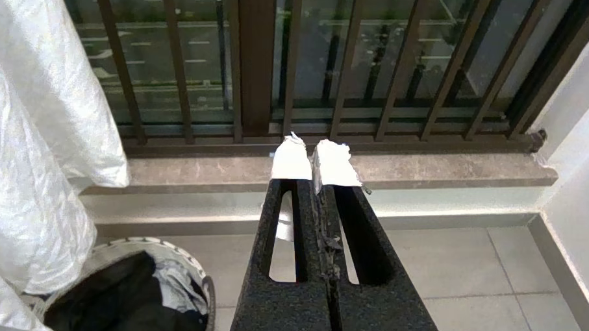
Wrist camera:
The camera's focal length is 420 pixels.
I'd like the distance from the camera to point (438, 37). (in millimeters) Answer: About 978 mm
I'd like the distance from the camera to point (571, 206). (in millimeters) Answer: About 1209 mm
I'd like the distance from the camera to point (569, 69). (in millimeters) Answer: About 1028 mm
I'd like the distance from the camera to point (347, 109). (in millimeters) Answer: About 1132 mm
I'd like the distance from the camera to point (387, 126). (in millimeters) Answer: About 1141 mm
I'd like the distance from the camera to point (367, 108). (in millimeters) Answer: About 1135 mm
